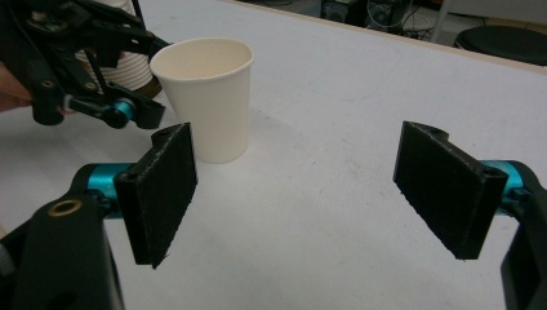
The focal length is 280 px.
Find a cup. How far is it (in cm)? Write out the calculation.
Position in the image: (200, 67)
Edges: (201, 39), (201, 160)
Size in pixels = 160 − 39 = 121 px
Physical size ≈ 10.4 cm
Distance = focal length × physical size / size in pixels = 280 × 10.4 / 121 = 24.1 cm
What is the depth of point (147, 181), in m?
0.07
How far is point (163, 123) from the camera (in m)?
0.30
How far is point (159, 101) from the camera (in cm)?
33.5
